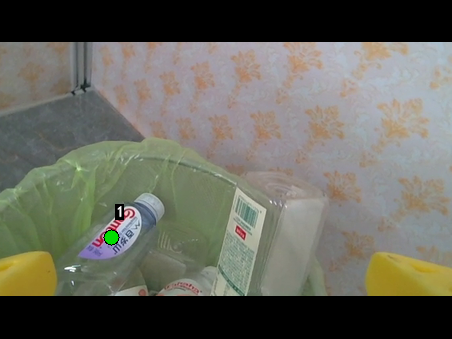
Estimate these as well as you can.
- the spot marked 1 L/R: Left.
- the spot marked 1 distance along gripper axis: 13.6cm.
